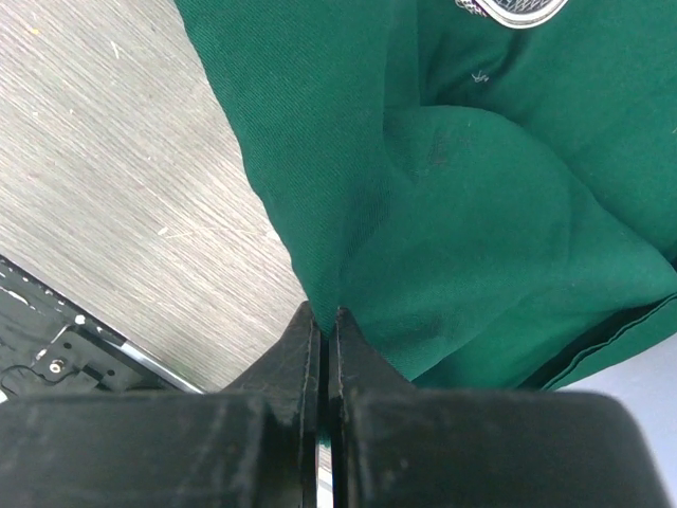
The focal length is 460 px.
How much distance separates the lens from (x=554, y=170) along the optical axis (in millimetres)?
316

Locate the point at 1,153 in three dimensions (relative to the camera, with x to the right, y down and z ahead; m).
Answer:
(-0.230, -0.068, 0.309)

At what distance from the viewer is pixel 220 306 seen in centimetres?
36.7

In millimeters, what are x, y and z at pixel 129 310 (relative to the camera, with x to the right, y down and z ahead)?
(-167, 45, 362)

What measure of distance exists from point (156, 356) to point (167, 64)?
22.9 centimetres

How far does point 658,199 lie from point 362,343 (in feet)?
1.172

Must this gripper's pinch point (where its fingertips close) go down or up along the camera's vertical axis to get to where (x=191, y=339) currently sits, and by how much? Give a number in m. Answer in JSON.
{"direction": "down", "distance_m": 0.051}

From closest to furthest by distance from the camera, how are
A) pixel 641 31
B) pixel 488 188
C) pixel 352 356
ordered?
pixel 352 356 → pixel 488 188 → pixel 641 31

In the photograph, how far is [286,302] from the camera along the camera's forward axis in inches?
14.56

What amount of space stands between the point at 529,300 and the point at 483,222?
97mm

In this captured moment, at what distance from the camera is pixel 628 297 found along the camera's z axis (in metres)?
0.350

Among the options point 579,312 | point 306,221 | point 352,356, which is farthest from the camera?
point 579,312

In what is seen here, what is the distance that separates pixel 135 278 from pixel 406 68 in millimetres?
250

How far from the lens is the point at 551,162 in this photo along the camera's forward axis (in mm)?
316

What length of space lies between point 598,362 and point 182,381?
339 millimetres

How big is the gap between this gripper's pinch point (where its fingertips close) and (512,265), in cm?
18.8

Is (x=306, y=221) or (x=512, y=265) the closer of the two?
(x=306, y=221)

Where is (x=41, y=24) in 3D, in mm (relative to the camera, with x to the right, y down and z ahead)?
(-184, -142, 282)

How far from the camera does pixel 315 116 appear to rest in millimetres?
128

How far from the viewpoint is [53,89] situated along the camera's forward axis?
0.296 m

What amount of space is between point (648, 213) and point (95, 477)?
1.392 feet

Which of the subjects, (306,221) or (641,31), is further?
(641,31)

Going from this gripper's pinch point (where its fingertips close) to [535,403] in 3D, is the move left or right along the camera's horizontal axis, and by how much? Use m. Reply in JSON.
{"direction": "right", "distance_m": 0.019}

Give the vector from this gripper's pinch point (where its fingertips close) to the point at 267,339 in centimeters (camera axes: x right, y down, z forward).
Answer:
(-5.6, 5.1, 23.3)

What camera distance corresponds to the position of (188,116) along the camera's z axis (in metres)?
0.310

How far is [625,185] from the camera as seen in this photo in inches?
13.79

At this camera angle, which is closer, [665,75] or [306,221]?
[306,221]
